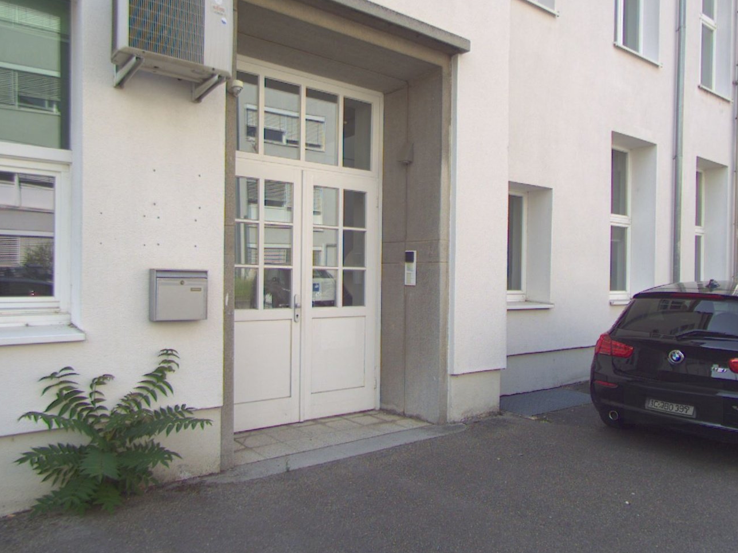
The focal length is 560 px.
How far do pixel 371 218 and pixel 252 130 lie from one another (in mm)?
1530

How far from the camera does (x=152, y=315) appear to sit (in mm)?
3499

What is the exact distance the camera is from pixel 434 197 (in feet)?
17.6

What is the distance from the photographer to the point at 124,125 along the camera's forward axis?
348 centimetres

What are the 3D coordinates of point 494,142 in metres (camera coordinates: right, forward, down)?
(1.26, 5.80, -1.31)

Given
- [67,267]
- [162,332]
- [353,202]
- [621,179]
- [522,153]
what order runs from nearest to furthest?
[67,267], [162,332], [353,202], [522,153], [621,179]

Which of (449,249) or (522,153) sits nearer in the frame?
(449,249)

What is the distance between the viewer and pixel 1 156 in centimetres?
337

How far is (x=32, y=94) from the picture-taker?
11.4 feet

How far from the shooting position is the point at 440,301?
5482 mm

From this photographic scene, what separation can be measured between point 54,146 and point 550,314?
6.04 m

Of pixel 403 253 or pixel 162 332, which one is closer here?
pixel 162 332

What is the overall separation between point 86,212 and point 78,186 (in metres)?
0.15

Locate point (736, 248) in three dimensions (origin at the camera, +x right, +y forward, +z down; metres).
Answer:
(6.83, 10.87, -0.51)

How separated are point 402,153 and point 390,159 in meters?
0.23

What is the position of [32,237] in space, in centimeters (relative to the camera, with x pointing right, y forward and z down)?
(-217, 353, -24)

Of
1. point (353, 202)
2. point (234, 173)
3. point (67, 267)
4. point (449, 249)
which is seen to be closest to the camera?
point (67, 267)

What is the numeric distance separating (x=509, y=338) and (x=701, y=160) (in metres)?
6.45

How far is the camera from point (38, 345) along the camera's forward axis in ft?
10.5

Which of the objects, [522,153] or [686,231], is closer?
[522,153]

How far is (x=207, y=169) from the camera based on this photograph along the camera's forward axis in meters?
3.86

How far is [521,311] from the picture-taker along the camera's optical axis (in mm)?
7101

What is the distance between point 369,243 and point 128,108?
9.67ft
